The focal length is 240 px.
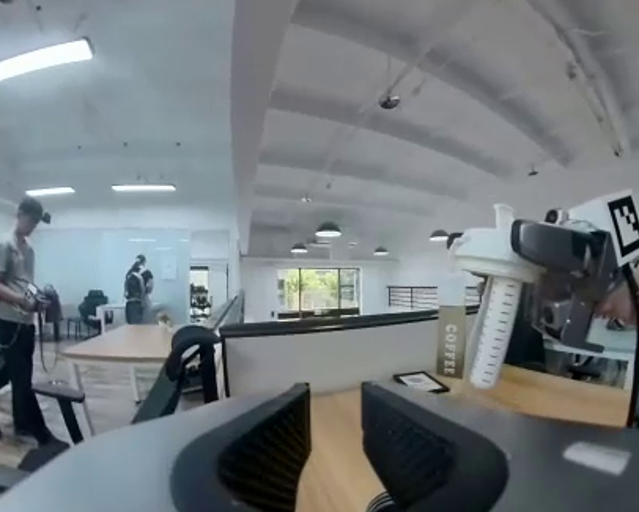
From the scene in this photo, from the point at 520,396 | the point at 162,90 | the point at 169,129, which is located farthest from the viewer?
the point at 169,129

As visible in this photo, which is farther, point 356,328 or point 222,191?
point 222,191

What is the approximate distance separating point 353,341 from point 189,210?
5.27 metres

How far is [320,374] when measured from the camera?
0.84 meters

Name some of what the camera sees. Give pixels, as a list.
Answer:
- lid [494, 251]
- long ribbed tube [490, 331]
- sign [452, 342]

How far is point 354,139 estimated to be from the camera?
4.05 m

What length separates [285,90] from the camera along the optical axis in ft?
9.61

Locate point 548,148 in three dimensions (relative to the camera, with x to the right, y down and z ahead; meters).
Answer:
(4.099, -2.057, 3.049)

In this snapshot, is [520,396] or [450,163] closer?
[520,396]

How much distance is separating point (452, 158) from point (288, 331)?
15.738 feet

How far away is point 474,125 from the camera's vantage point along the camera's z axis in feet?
10.66

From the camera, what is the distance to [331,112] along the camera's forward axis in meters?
3.31

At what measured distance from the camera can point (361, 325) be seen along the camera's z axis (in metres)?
0.92

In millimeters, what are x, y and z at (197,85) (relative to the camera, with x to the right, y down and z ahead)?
(-1629, -2248, 2642)

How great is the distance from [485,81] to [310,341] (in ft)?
11.97

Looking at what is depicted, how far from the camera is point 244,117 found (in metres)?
1.32

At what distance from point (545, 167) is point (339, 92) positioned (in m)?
4.92

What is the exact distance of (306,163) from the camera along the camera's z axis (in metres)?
4.70
